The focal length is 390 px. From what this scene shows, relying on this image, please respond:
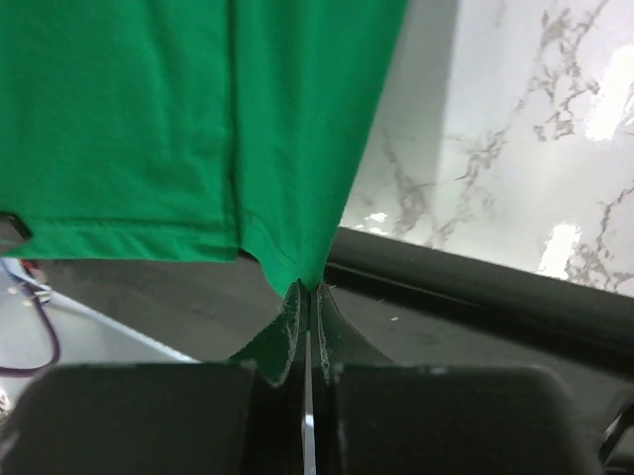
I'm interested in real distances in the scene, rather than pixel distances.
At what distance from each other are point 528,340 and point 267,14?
0.606 ft

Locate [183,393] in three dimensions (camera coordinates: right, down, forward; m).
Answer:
(-0.011, 0.013, 0.032)

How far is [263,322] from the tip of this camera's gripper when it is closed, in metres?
0.119

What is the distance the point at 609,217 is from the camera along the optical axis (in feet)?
0.465

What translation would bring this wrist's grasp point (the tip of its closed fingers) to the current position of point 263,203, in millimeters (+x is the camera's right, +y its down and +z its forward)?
(-24, -38, 42)

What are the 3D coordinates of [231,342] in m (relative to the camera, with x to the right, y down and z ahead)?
(-0.062, 0.077, 0.284)

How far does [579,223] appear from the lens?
0.147 m

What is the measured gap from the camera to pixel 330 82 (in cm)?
15.6

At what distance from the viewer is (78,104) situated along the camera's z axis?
173 millimetres

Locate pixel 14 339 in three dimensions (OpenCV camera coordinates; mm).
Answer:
(-414, 140, 527)

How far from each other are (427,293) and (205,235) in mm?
118

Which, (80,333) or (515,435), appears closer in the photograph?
(515,435)

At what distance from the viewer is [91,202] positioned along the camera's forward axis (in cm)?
19.0

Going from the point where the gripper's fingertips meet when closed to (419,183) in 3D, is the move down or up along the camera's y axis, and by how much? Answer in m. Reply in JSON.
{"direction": "up", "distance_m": 0.045}

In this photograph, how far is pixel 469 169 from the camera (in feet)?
0.521

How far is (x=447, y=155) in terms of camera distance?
161 millimetres

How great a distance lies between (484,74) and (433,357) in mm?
139

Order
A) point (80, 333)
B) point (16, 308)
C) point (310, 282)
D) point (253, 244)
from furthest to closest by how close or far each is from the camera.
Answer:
point (16, 308)
point (80, 333)
point (253, 244)
point (310, 282)

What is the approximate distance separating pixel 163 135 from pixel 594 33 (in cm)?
17.7

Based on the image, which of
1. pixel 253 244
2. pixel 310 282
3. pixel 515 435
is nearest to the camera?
pixel 515 435

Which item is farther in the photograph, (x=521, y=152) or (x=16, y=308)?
(x=16, y=308)

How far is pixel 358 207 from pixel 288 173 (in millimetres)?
40

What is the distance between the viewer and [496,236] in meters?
0.165

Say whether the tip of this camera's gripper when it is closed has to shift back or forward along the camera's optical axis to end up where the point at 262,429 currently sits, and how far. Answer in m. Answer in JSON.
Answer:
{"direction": "back", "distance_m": 0.106}

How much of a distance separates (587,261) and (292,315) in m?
0.123

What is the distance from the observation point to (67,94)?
0.170 m
